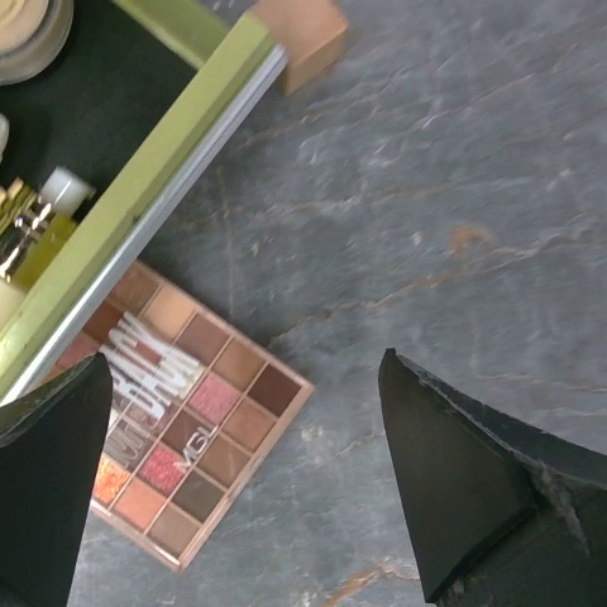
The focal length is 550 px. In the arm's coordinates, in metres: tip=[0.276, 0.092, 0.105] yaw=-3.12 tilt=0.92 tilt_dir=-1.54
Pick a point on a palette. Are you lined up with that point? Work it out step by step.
Palette: at (210, 398)
Spot straight below the gripper: (250, 350)
Offset right in the picture ≈ -0.018 m
Offset up in the picture ≈ -0.021 m
Picture right, in the arm's axes = (cos(yaw), sin(yaw)) = (cos(-3.12), sin(-3.12)) = (-1.000, -0.022)
Picture up, in the arm's axes = (-sin(yaw), cos(yaw)) = (0.022, -1.000)
Move = offset right · picture right + offset up · picture up = -0.018 · (-1.000, -0.022) + (-0.021) · (0.022, -1.000) = (0.018, 0.021) m
New position = tip + move = (0.276, 0.092) + (0.018, 0.021) = (0.294, 0.113) m
Length of the move = √(0.018² + 0.021²) = 0.028 m
Lined up (within 0.02 m)? 0.028 ≥ 0.02, so no
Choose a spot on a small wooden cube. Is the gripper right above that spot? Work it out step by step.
Small wooden cube: at (310, 38)
Spot straight below the gripper: (250, 350)
Offset right in the picture ≈ 0.025 m
Offset up in the picture ≈ 0.125 m
Picture right, in the arm's axes = (cos(yaw), sin(yaw)) = (cos(-3.12), sin(-3.12)) = (-1.000, -0.022)
Picture up, in the arm's axes = (-sin(yaw), cos(yaw)) = (0.022, -1.000)
Move = offset right · picture right + offset up · picture up = 0.025 · (-1.000, -0.022) + 0.125 · (0.022, -1.000) = (-0.022, -0.126) m
New position = tip + move = (0.276, 0.092) + (-0.022, -0.126) = (0.254, -0.034) m
Length of the move = √((-0.022)² + (-0.126)²) = 0.128 m
Lined up (within 0.02 m)? 0.128 ≥ 0.02, so no
